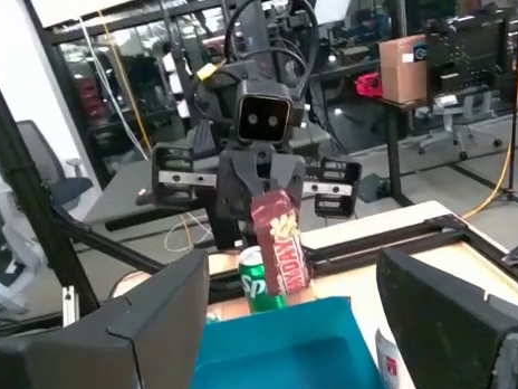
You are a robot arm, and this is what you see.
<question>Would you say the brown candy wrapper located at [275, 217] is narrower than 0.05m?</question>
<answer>Yes</answer>
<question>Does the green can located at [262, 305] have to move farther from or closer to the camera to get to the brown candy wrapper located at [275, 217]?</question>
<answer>Closer</answer>
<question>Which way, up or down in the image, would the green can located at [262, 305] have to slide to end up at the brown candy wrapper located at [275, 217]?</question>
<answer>Up</answer>
